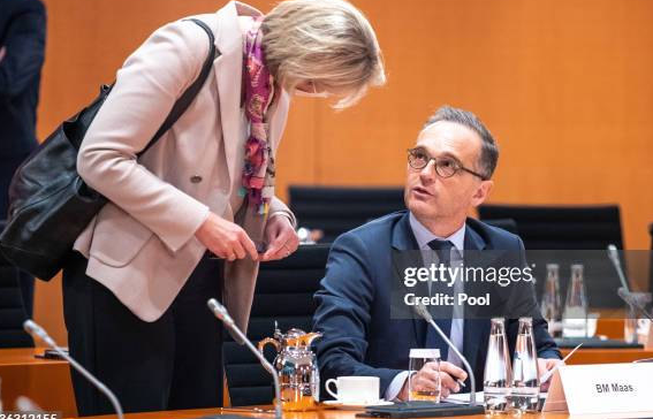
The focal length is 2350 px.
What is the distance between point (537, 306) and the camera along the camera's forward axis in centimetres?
620

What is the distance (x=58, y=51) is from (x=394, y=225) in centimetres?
832

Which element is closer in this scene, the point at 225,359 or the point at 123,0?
the point at 225,359

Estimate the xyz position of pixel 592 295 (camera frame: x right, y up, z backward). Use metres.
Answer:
(0.97, -0.31, -8.62)

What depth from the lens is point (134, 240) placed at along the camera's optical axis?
509cm

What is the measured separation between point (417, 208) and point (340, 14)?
1235 mm

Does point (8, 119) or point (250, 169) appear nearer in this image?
point (250, 169)

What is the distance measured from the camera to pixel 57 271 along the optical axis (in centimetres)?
525

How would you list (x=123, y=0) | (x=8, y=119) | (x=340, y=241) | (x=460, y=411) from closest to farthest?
(x=460, y=411)
(x=340, y=241)
(x=8, y=119)
(x=123, y=0)

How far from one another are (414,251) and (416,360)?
2.64 feet

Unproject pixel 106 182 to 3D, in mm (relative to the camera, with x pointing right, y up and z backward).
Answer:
(-462, 57, -4938)

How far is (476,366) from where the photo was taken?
589cm

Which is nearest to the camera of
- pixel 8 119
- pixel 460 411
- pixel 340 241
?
pixel 460 411

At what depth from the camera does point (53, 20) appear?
47.1 feet

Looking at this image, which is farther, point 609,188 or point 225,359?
point 609,188

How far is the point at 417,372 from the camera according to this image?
5.13 m

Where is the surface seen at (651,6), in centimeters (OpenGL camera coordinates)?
(221, 138, -1598)

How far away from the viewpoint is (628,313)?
324 inches

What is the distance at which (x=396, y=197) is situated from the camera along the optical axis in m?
13.5

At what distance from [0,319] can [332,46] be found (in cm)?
311

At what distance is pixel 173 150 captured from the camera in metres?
5.26

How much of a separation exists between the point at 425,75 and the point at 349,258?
9408 mm

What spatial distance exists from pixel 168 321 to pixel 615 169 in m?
11.0
